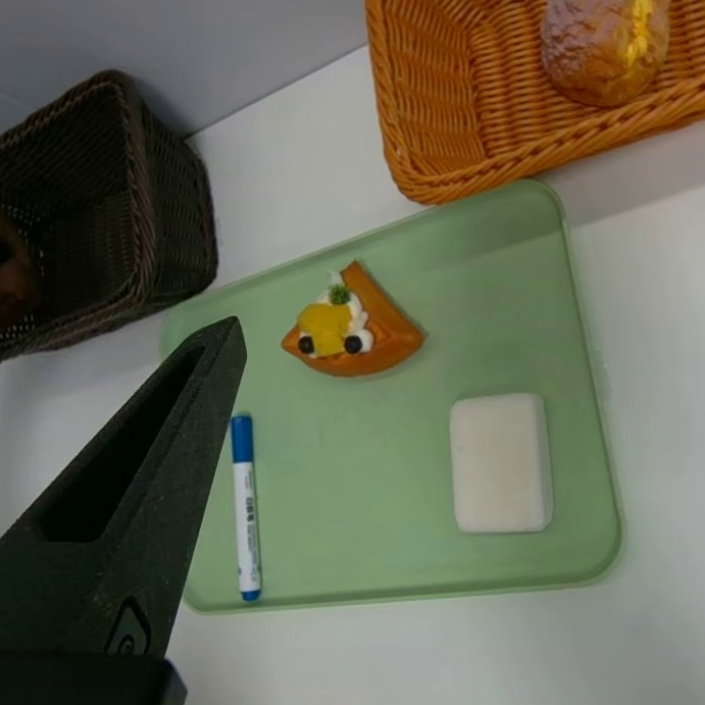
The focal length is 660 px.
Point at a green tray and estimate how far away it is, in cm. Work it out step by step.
Pixel: (361, 539)
Edges: (371, 232), (406, 597)
Span in pixels = √((406 - 371)² + (597 - 232)²) = 367 px
Actual span ≈ 27.2 cm
Depth = focal length · actual span / span in pixels = 660 · 27.2 / 367 = 48.9 cm
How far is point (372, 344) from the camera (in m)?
0.45
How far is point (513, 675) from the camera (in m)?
0.42
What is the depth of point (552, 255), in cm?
44.3
